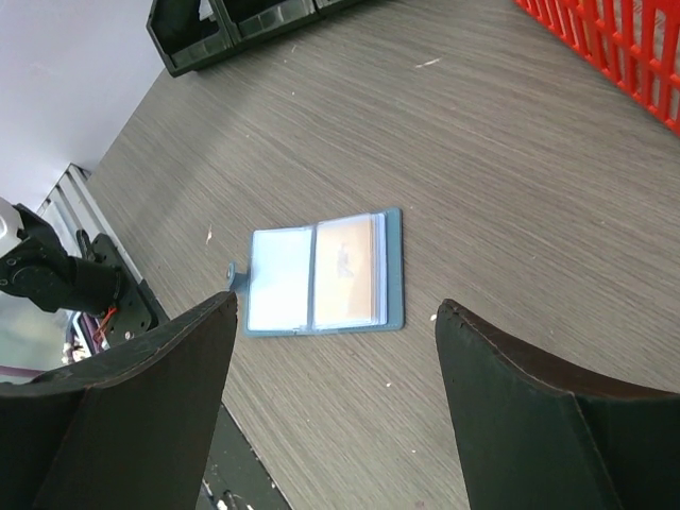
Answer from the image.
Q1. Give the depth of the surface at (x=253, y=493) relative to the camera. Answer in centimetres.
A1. Roughly 34.8 centimetres.

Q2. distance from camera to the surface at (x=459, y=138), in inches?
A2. Roughly 13.7 inches.

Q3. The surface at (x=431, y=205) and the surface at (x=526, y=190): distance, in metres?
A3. Roughly 0.072 metres.

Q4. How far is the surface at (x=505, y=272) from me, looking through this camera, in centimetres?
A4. Roughly 29.8 centimetres.

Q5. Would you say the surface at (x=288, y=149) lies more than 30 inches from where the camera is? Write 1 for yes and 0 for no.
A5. 0

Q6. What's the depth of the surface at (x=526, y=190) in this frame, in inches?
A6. Roughly 12.1 inches.

